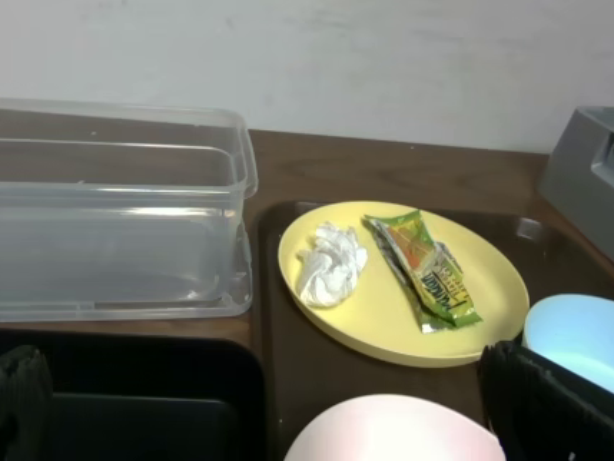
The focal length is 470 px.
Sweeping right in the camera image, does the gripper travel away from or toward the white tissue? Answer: toward
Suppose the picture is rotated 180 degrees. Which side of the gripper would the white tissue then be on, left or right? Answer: left
